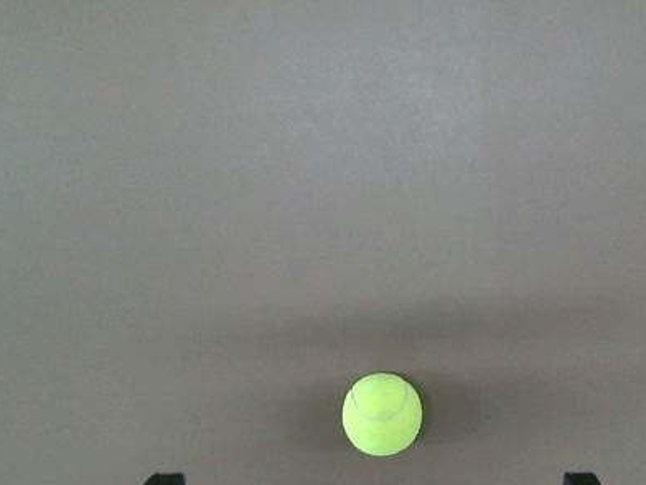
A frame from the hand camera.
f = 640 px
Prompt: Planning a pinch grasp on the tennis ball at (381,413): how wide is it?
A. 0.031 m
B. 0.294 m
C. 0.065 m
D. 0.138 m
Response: C

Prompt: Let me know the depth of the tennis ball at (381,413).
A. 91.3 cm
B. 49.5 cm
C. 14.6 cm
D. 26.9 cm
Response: B

